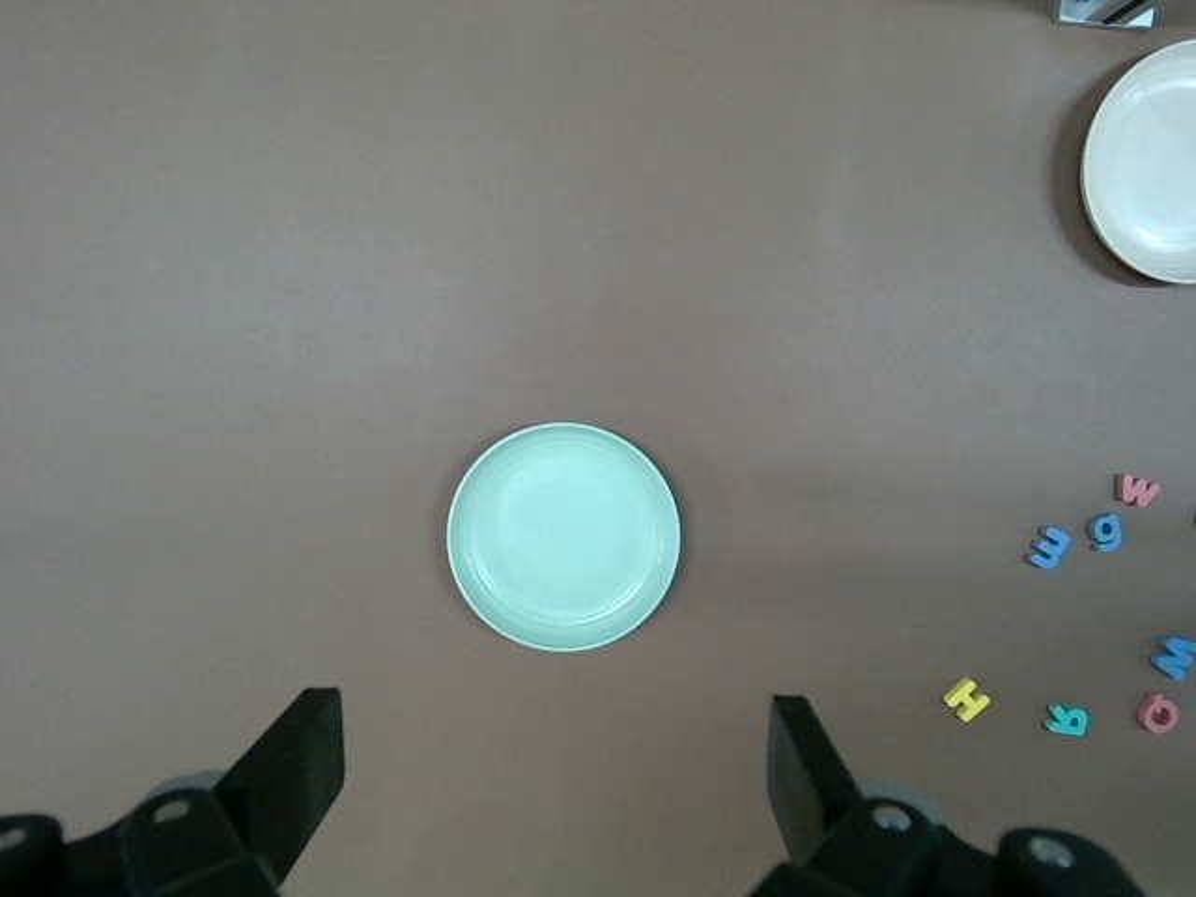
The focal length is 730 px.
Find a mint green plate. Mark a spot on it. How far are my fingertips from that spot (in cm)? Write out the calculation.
Where the fingertips would meet: at (558, 730), depth ≈ 16.4 cm
Mint green plate: at (563, 514), depth ≈ 63.9 cm
Forward = object depth − fingertip depth = 63.9 − 16.4 = 47.5 cm
Right of the fingertips ≈ -2.5 cm
Down from the fingertips ≈ -1.1 cm
Straight-line distance = √(forward² + right² + down²) = √(47.5² + (-2.5)² + (-1.1)²) = 47.6 cm
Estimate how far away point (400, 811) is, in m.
0.667
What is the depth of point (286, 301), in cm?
61.6
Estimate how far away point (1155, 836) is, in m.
0.700
